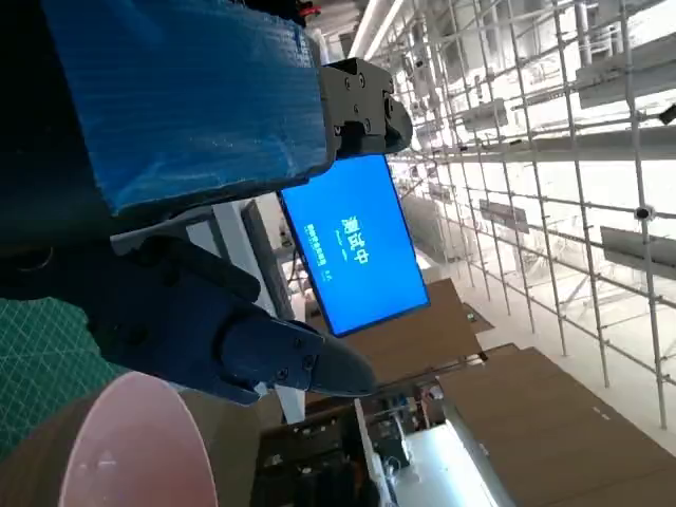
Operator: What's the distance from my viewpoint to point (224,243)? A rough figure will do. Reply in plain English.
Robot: In this image, the depth of point (224,243) is roughly 41 in.
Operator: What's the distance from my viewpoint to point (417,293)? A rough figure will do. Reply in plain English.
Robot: In this image, the depth of point (417,293) is roughly 52 in.
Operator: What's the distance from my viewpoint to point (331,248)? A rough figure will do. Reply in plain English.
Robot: In this image, the depth of point (331,248) is roughly 50 in.
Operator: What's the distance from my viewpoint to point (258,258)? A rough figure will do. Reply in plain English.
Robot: In this image, the depth of point (258,258) is roughly 45 in.
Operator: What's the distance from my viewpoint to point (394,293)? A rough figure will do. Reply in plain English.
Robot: In this image, the depth of point (394,293) is roughly 52 in.
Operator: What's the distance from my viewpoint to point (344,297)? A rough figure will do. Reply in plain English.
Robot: In this image, the depth of point (344,297) is roughly 51 in.
